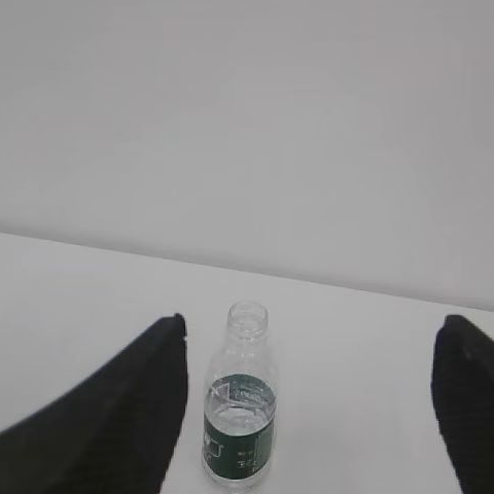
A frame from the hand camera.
To reach the green label at (234,457), the hand has to go left.
To aim the arm at the bottle at (241,378), jog it 0.05 m left and 0.18 m down.
For the fingertips to be even with the green label at (234,457), the arm must advance 0.19 m.
